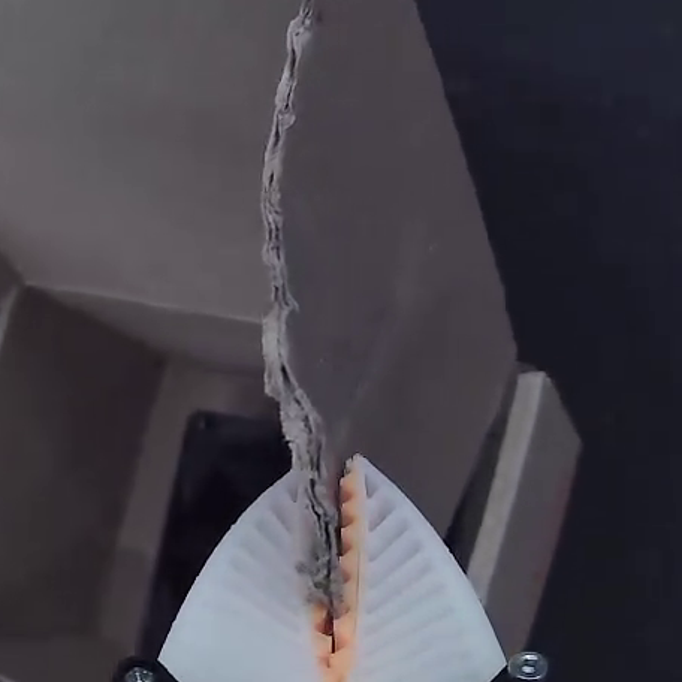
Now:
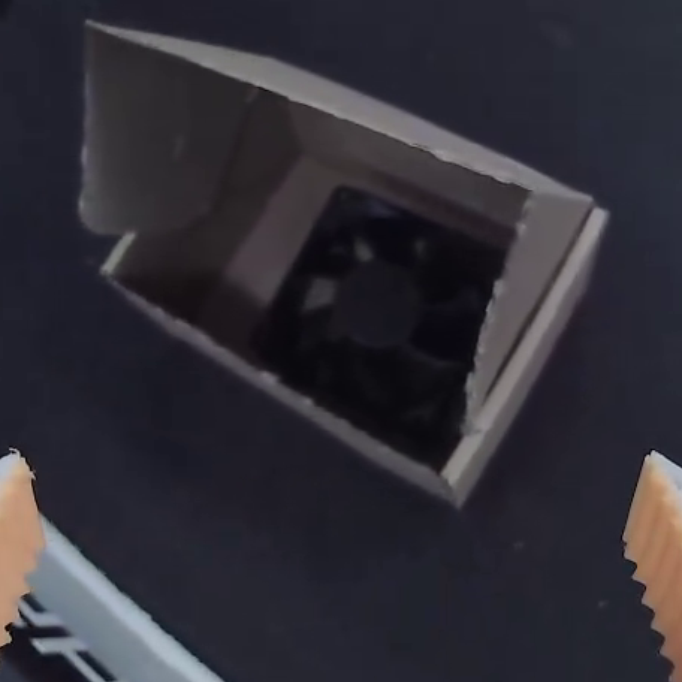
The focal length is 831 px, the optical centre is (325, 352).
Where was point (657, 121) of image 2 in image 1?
[623, 164]
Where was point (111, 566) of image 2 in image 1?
out of view
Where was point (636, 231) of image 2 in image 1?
[624, 359]
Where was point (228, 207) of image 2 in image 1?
[61, 486]
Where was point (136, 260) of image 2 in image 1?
out of view
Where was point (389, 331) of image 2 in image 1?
hidden
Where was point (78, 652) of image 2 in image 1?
out of view
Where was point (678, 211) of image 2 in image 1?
out of view
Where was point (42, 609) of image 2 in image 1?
out of view
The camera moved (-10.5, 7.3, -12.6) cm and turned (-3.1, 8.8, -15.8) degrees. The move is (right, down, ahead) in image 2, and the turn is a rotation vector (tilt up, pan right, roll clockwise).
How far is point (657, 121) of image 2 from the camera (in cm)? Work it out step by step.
Same point in image 1: (623, 164)
Lens distortion: too large to triangulate
Depth by eye ≈ 41.7 cm
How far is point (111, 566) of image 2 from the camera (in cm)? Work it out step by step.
Same point in image 1: out of view, so can't triangulate
Depth by eye ≈ 40.1 cm
